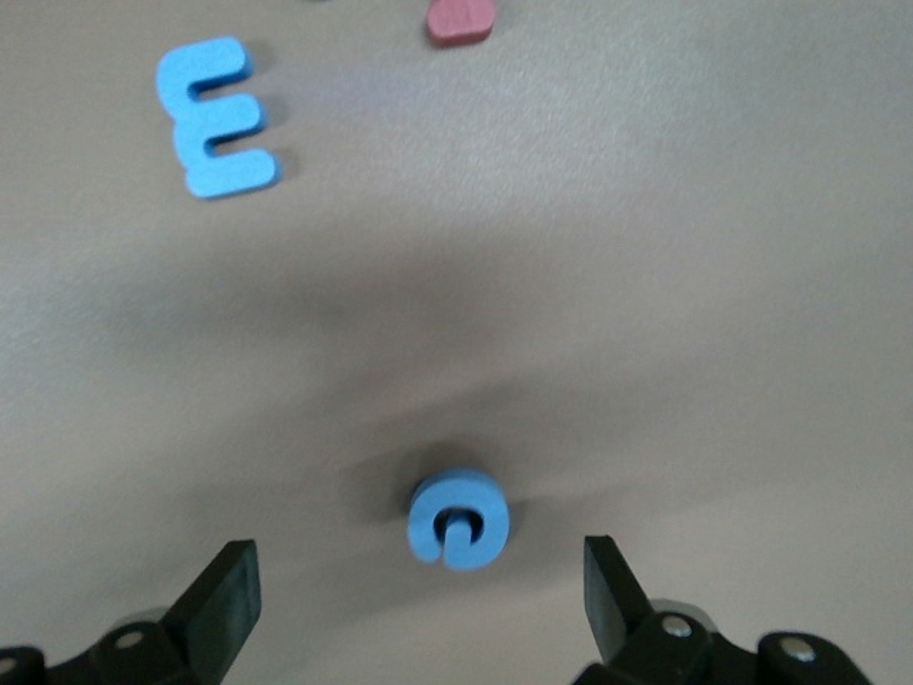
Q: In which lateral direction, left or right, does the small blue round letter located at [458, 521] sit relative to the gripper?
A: I'd say right.
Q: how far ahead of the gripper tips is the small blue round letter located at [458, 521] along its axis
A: Still 0.008m.
